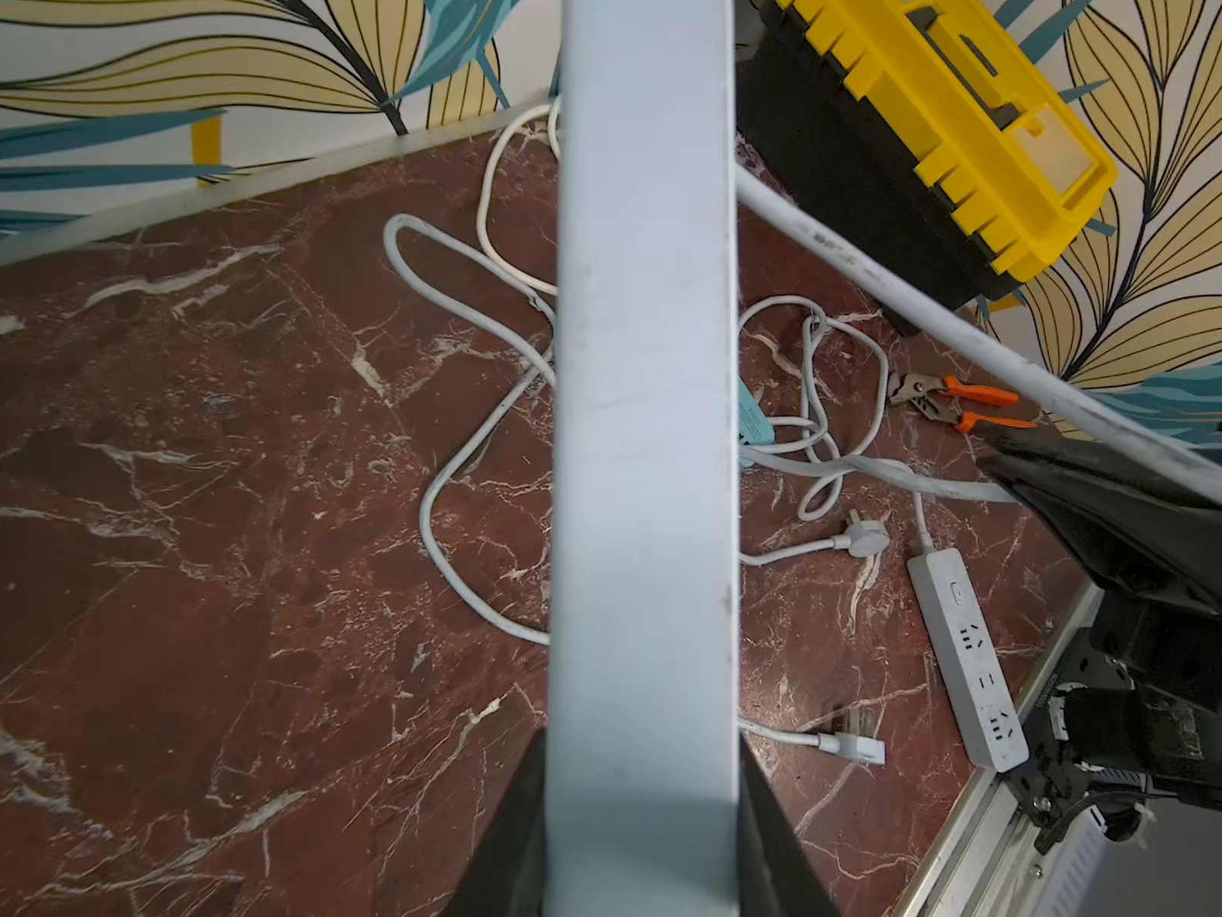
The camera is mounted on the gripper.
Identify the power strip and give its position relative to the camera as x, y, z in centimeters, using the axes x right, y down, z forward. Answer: (30.0, 20.0, 44.6)
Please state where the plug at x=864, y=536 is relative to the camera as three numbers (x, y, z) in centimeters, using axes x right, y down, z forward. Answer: (20.0, 6.6, 45.3)
